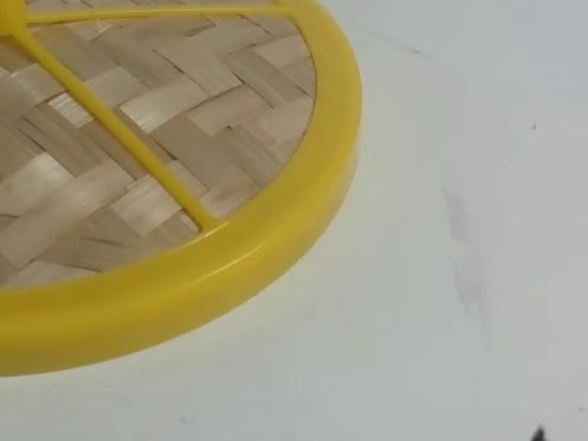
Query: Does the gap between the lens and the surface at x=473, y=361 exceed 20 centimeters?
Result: Yes
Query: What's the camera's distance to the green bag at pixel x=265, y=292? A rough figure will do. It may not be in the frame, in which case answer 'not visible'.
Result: not visible
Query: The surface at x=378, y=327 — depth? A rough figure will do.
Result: 30 centimeters
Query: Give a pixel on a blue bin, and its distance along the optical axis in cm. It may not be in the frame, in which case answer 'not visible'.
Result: not visible
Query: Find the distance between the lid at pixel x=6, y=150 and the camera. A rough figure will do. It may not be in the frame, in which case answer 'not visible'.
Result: 31 centimeters
